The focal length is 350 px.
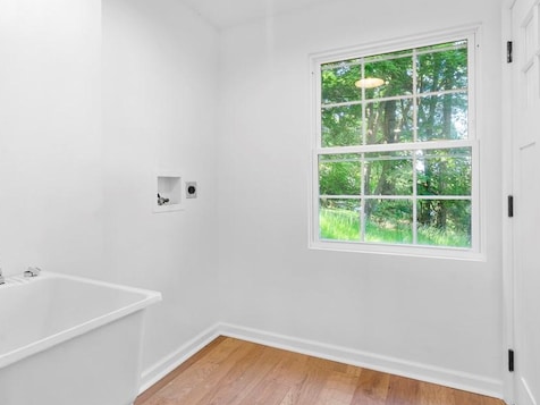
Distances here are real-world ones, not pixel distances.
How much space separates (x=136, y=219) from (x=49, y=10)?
109cm

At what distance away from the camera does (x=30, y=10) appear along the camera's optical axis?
1.33 metres

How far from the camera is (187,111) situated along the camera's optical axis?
243 cm

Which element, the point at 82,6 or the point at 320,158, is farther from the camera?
the point at 320,158

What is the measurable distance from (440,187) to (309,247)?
0.93m

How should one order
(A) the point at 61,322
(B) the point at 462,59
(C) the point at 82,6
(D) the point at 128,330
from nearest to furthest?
(D) the point at 128,330 < (A) the point at 61,322 < (C) the point at 82,6 < (B) the point at 462,59

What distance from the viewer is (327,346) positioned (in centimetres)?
242

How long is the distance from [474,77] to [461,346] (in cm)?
157

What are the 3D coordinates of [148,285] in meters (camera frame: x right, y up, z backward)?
(-0.74, -0.50, -2.12)

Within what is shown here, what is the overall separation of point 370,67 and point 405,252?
4.05 feet

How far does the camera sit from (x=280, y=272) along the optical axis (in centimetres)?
257

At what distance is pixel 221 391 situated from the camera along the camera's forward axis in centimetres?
203

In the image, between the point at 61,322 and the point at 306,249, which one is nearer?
the point at 61,322

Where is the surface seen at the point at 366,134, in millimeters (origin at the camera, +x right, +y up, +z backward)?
(648, 456, -2342)

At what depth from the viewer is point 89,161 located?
5.21ft

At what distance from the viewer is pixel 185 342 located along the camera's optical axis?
243 cm

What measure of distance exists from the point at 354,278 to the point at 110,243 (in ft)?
4.98

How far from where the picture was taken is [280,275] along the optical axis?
2571 mm

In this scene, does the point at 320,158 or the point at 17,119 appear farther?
the point at 320,158

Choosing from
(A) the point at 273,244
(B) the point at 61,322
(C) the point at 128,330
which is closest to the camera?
(C) the point at 128,330

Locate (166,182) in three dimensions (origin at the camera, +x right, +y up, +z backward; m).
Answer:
(-0.70, 0.14, -2.34)

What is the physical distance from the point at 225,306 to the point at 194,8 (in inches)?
87.9

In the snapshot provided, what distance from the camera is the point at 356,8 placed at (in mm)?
2274
